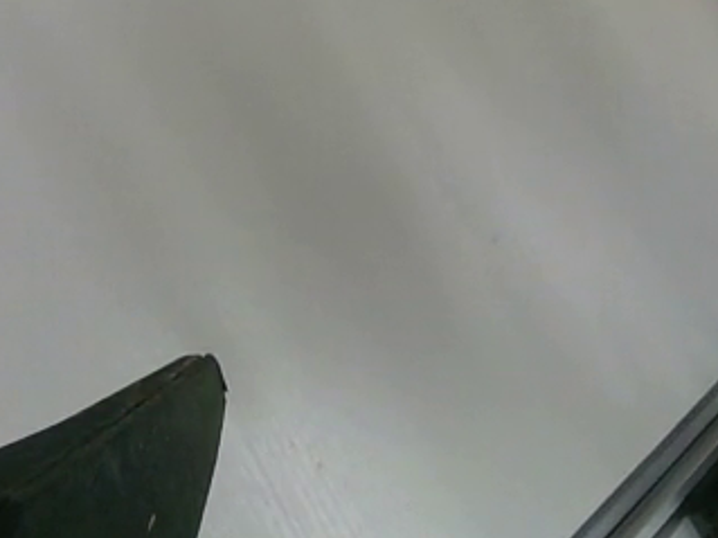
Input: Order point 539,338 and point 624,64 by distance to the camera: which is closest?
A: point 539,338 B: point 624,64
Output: A
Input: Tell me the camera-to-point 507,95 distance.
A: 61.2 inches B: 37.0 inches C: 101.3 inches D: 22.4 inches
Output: D
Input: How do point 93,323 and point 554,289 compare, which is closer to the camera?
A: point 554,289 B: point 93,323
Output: B
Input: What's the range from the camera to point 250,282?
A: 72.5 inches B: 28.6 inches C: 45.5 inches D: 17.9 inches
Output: D
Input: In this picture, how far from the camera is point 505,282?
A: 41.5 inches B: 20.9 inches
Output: B
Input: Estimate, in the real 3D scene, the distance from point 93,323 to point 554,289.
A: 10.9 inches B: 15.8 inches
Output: A
